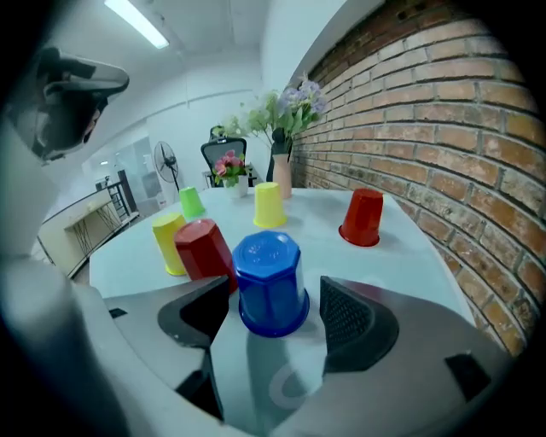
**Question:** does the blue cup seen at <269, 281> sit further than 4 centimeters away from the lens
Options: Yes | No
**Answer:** Yes

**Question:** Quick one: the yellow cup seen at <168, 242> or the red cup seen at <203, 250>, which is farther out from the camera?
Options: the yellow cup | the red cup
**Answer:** the yellow cup

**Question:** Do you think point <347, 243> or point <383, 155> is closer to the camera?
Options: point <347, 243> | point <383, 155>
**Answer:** point <347, 243>

